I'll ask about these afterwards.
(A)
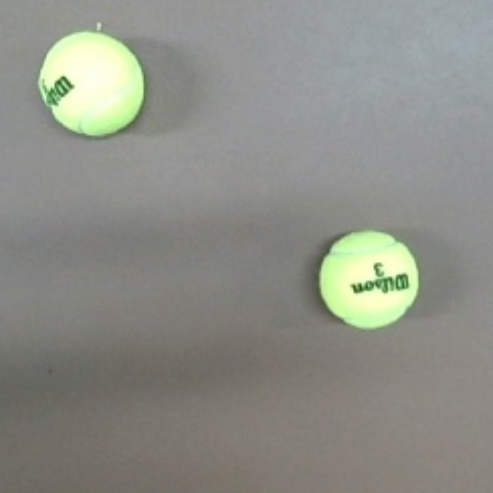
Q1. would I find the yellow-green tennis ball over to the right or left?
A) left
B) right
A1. A

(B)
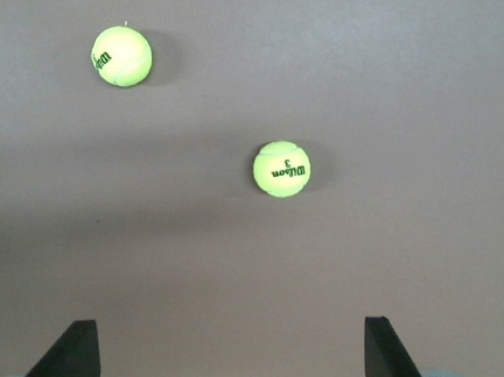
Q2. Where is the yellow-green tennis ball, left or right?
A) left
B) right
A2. A

